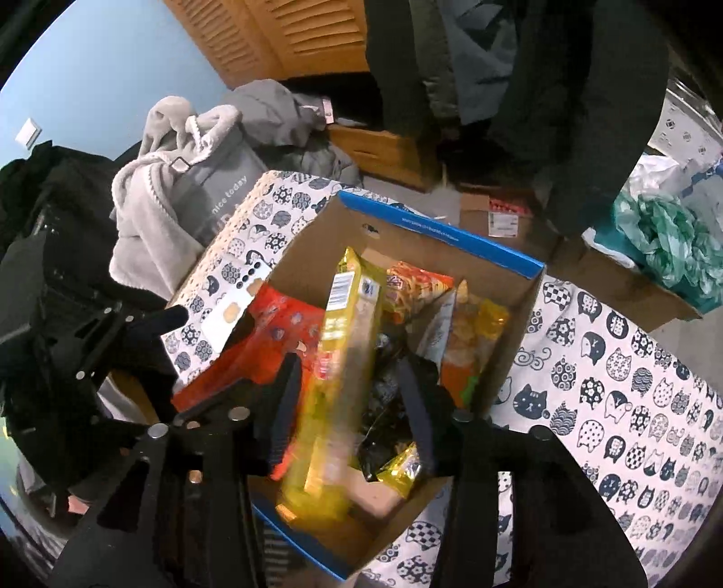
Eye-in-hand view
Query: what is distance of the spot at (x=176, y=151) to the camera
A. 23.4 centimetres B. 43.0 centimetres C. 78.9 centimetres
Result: B.
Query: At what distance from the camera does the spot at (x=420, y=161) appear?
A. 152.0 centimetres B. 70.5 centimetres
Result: B.
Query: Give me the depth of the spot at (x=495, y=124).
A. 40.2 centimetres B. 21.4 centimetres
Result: A.
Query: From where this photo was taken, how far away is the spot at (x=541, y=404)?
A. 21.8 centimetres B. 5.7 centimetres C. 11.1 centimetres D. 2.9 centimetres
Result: A.
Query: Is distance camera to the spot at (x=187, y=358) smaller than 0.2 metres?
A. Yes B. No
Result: B.
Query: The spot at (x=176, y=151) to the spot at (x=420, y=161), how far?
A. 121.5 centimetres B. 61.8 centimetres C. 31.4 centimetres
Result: B.
